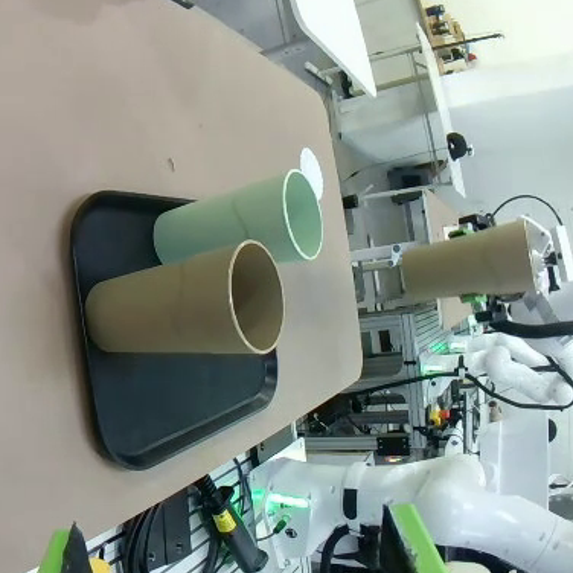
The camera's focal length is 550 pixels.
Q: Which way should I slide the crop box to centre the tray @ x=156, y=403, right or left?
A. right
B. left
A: B
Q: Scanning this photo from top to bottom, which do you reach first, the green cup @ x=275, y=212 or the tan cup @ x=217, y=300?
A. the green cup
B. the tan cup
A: A
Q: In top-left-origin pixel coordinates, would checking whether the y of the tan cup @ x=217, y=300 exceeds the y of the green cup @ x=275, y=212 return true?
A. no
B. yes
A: B
